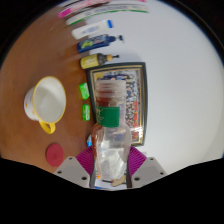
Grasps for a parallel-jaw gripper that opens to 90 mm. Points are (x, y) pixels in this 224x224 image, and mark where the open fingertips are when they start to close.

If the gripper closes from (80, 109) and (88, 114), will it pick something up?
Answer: Yes

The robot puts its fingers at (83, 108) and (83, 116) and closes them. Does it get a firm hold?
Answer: No

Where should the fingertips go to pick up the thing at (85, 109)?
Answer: [[83, 103], [84, 121]]

